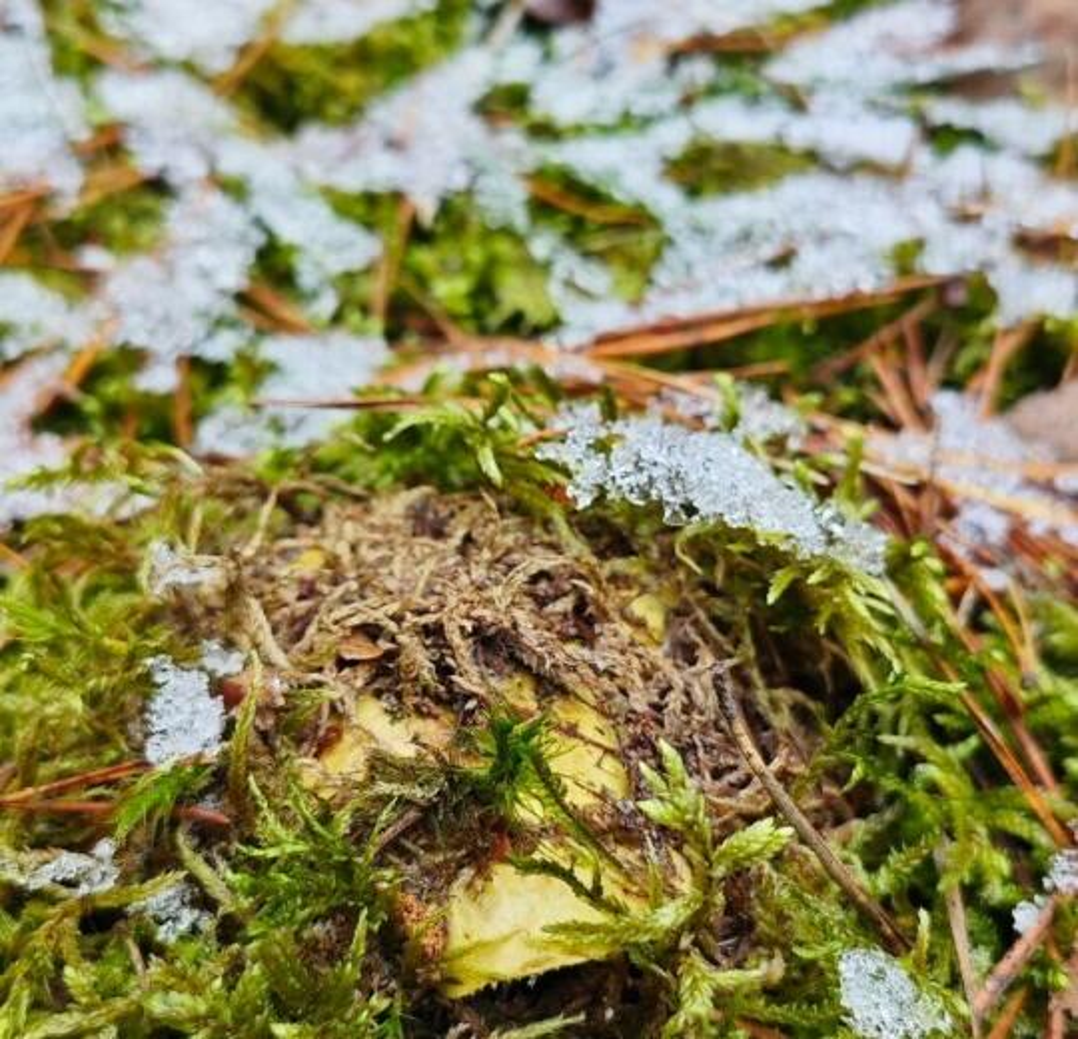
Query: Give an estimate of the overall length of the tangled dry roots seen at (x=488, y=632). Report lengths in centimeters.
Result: 9.2
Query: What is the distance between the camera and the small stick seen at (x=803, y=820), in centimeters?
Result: 23.6
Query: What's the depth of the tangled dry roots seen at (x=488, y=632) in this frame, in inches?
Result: 9.3
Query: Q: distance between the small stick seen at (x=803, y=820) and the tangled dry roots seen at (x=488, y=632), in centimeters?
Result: 5.1
